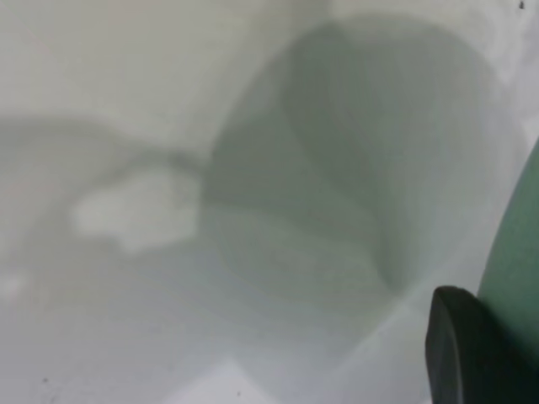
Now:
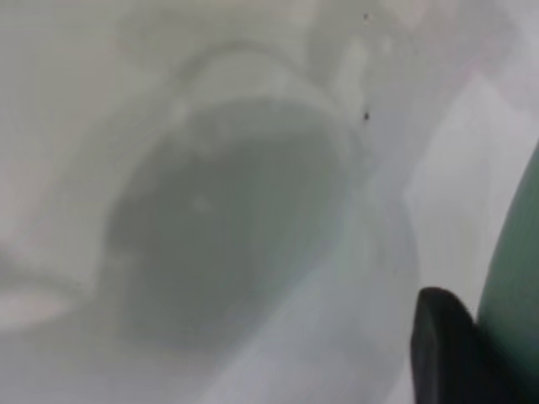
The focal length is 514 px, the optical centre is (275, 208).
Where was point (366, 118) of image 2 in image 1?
[521, 7]
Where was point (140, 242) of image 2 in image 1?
[274, 123]
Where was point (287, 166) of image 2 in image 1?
[428, 57]
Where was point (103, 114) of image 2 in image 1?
out of view
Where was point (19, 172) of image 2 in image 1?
[166, 35]
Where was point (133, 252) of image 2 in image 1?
[267, 132]
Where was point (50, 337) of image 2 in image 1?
[188, 206]
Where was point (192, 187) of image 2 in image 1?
[328, 70]
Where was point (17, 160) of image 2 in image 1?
[164, 22]
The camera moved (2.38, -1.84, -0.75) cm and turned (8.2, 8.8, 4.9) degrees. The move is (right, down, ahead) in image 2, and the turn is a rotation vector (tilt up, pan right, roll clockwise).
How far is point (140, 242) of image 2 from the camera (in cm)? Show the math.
Same point in image 1: (274, 123)
Lens distortion: small
Without the rotation = (274, 123) rotated by (-8.2, -8.8, -4.9) degrees = (191, 201)
Disparity in x = 191 - 140 = 51 px
Pixels from centre = 191 - 275 = -84 px
Depth = (focal length × move right - pixels from centre × move ahead) / disparity = (514 × 2.38 - (-84) × (-0.75)) / 51 = (1223.32 - 63) / 51 = 1160.32 / 51 = 22.8 cm
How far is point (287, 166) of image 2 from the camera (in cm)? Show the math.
Same point in image 1: (428, 57)
Lens distortion: small
Without the rotation = (428, 57) rotated by (-8.2, -8.8, -4.9) degrees = (332, 129)
Disparity in x = 332 - 287 = 45 px
Pixels from centre = 332 - 275 = 57 px
Depth = (focal length × move right - pixels from centre × move ahead) / disparity = (514 × 2.38 - 57 × (-0.75)) / 45 = (1223.32 - (-42.75)) / 45 = 1266.07 / 45 = 28.1 cm
